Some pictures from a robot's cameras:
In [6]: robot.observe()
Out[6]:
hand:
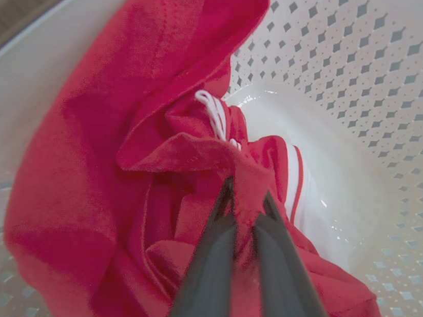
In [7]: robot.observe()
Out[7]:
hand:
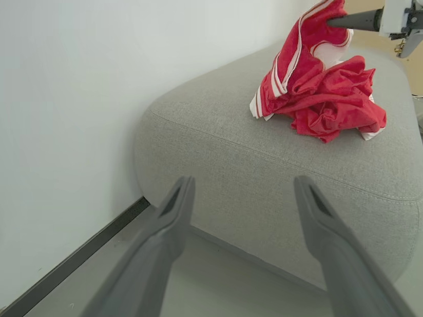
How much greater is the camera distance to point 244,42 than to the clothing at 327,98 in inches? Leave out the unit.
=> 19.6
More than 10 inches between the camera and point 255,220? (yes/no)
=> yes
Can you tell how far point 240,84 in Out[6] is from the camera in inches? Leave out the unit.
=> 7.8
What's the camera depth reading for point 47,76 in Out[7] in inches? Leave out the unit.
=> 15.5
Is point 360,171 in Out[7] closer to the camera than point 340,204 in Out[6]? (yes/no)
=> no
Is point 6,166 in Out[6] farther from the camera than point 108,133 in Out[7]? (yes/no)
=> no
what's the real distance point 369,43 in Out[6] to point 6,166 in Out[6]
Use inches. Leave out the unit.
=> 8.0
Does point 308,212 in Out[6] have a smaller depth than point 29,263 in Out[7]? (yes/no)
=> yes
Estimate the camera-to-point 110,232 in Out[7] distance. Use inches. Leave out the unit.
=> 25.5
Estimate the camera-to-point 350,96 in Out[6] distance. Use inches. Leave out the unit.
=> 6.6
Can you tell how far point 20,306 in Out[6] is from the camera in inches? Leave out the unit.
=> 6.4
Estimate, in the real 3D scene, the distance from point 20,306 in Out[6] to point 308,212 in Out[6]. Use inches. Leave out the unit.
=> 7.8
